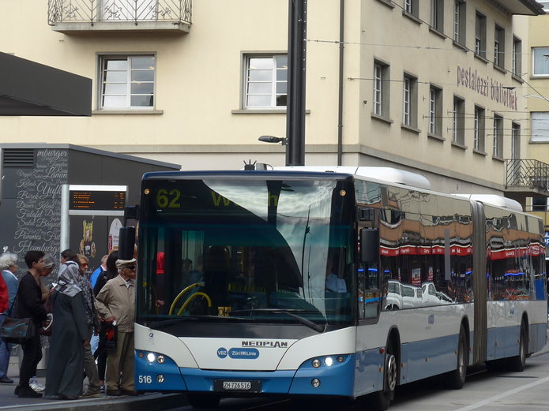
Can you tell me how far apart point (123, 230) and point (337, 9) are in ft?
63.9

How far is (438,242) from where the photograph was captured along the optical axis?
63.6ft

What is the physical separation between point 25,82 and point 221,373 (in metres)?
4.18

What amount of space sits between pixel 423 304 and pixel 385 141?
59.0 feet

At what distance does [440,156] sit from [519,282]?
1647 centimetres

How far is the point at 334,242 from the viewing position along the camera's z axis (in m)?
15.3

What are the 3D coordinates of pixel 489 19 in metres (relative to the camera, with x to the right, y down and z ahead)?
(6.79, -5.89, 45.84)

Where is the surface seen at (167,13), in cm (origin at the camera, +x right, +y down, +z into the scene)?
(-253, -456, 3450)

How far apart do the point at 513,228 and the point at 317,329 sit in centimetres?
1046

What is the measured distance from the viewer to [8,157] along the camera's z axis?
23.4m

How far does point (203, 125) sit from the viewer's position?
3481 centimetres

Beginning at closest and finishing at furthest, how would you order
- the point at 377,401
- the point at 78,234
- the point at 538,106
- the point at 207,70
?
the point at 377,401, the point at 78,234, the point at 207,70, the point at 538,106

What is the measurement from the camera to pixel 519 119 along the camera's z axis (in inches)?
1970

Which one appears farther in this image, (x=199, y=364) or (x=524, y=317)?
(x=524, y=317)

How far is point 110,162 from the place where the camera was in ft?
79.3

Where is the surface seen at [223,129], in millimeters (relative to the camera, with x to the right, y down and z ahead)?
(-1207, -1811, 34655)

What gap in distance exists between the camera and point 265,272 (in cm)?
1524

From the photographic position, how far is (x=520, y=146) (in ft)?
190

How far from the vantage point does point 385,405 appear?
654 inches

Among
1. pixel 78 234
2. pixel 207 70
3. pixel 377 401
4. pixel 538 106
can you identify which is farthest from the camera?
pixel 538 106

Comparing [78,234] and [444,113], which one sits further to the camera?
[444,113]

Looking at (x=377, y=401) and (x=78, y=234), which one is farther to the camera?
(x=78, y=234)

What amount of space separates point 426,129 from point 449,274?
1989 cm
